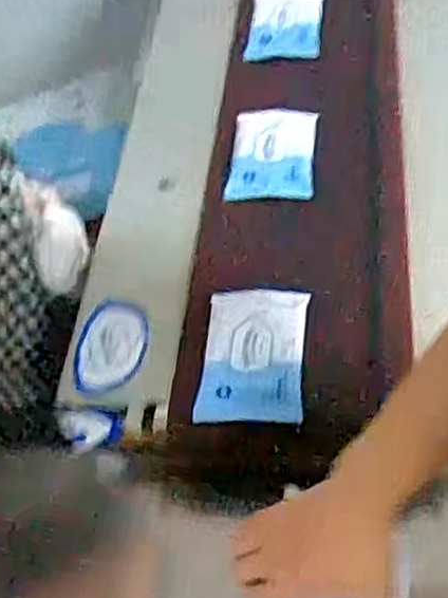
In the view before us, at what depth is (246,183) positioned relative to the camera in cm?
84.4

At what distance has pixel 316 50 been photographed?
42.19 inches

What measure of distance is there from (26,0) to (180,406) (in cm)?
108.4

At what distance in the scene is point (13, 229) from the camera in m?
0.763

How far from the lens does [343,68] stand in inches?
44.94

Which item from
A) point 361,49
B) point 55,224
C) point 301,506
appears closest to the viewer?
point 301,506

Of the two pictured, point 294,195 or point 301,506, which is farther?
point 294,195

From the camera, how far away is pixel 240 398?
639 mm

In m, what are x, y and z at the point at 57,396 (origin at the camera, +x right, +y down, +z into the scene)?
(-0.150, 0.090, 0.709)

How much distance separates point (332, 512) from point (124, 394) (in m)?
0.235

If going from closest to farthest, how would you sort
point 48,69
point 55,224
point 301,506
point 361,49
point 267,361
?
point 301,506
point 267,361
point 55,224
point 361,49
point 48,69

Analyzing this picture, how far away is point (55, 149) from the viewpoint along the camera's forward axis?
1.410 metres

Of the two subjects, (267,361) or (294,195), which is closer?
(267,361)

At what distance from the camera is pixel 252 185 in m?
0.843

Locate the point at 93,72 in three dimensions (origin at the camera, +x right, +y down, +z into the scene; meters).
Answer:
(-0.247, -0.427, 1.540)

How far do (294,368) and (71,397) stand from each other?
0.676 feet

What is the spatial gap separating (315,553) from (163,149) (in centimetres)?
81.6

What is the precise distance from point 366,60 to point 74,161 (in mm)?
542

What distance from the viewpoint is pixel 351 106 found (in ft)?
3.891

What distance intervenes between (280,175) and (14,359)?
336mm

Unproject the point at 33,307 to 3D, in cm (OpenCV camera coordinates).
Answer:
(-19.2, 1.1, 79.8)

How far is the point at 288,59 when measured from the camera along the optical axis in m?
1.084

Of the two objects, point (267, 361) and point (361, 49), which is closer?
point (267, 361)
